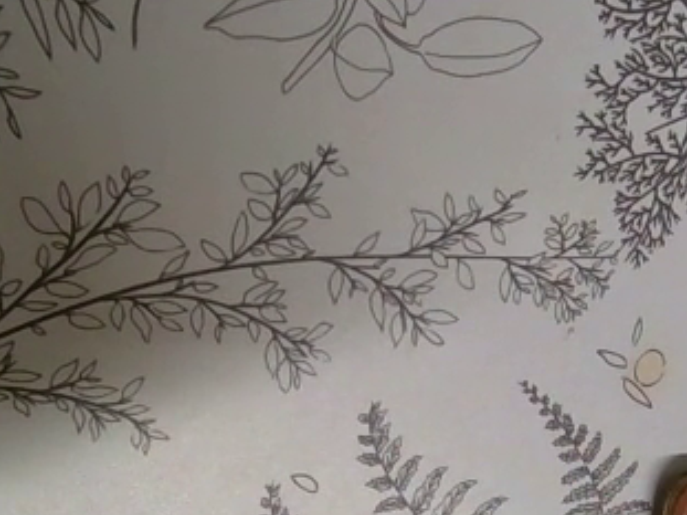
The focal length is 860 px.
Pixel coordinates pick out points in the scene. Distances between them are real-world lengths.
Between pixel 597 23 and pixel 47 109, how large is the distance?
8.2 centimetres

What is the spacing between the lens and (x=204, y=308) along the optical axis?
120 mm

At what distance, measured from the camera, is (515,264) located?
13.8 cm

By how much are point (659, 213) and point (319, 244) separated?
0.207 feet

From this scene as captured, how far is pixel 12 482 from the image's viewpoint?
114 millimetres

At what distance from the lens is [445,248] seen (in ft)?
0.435

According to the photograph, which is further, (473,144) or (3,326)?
(473,144)

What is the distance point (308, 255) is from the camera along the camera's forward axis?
0.124 meters

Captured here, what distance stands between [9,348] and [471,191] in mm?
69

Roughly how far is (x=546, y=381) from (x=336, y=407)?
3.9 cm

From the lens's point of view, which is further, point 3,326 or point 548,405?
point 548,405

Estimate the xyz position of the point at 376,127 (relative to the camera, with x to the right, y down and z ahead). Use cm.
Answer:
(0.5, -1.8, 12.4)

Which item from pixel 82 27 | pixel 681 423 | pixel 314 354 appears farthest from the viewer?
pixel 681 423

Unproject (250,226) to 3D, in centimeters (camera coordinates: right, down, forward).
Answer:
(-1.3, -0.4, 12.0)

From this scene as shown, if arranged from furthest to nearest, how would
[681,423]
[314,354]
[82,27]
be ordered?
[681,423], [314,354], [82,27]

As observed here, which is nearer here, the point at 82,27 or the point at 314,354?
the point at 82,27

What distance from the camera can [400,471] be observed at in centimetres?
13.8

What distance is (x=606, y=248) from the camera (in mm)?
145

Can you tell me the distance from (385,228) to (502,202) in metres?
0.020

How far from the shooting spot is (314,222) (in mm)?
123

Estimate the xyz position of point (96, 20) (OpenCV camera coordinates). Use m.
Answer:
(-0.029, -0.028, 0.107)

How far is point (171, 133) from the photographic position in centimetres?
11.3
